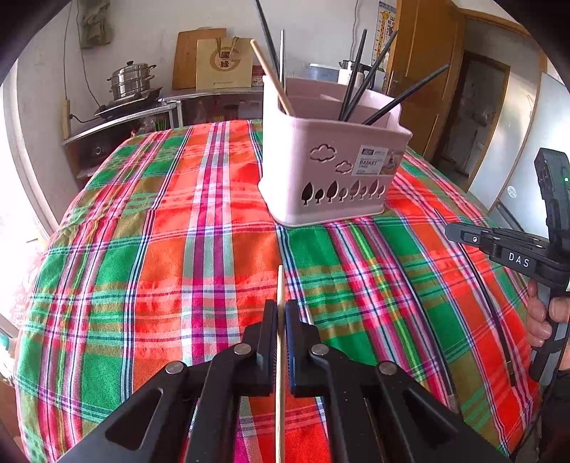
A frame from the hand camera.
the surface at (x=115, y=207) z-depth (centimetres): 21.6
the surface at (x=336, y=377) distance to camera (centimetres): 6.4
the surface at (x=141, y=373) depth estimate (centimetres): 11.0
